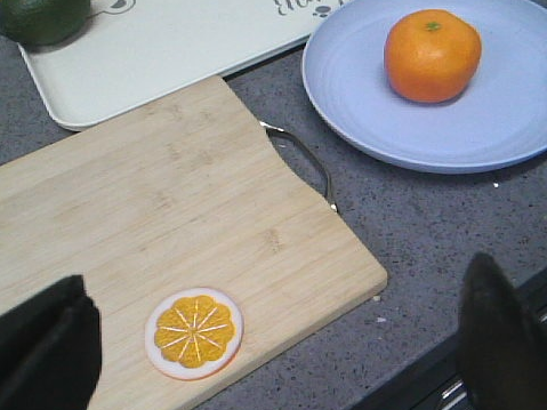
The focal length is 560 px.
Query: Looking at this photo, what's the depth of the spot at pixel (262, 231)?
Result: 37.7 cm
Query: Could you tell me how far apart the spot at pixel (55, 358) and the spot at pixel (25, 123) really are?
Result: 44.4 cm
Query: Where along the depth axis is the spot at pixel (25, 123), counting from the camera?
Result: 48.5 cm
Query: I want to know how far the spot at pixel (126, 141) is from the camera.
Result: 43.9 cm
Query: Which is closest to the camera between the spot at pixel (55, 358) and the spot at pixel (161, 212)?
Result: the spot at pixel (55, 358)
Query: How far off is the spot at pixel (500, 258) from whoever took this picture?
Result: 36.5 cm
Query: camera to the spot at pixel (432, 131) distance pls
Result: 43.4 cm
